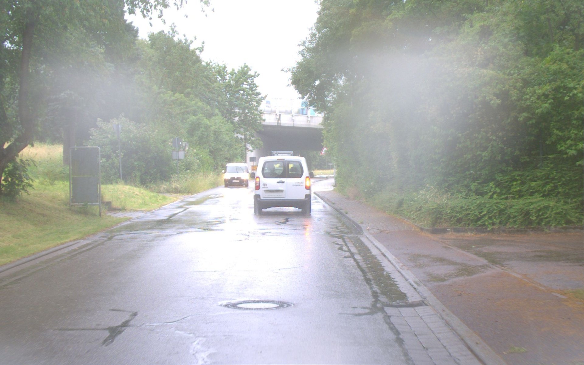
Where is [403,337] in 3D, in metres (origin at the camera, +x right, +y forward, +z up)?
(0.99, 9.07, -1.37)

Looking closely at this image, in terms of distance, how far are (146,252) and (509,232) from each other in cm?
763

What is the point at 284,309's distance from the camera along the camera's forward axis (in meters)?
10.9

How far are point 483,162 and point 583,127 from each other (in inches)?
89.1

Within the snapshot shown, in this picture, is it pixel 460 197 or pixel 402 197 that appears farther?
pixel 402 197

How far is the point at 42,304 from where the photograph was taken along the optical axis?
1145 cm

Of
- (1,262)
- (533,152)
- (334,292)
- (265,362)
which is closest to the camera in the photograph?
(265,362)

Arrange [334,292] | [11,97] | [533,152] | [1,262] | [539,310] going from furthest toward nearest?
[11,97], [533,152], [1,262], [334,292], [539,310]

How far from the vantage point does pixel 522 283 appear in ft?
42.0

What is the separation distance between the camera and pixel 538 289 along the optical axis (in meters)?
12.3

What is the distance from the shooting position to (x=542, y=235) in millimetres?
20438

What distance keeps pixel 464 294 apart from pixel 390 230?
35.2 ft

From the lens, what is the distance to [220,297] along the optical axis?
11901 millimetres

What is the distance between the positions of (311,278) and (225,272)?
154cm

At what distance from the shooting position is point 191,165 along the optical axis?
64247 millimetres

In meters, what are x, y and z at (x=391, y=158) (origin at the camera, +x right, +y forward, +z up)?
(3.48, 35.88, 0.70)

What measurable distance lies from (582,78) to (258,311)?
1373 centimetres

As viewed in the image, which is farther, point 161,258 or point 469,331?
point 161,258

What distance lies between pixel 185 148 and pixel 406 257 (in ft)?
141

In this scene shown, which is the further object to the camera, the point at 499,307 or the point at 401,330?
the point at 499,307

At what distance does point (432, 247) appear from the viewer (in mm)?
18446

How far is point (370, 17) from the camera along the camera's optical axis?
115ft

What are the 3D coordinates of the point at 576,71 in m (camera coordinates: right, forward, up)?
(5.98, 21.77, 2.23)
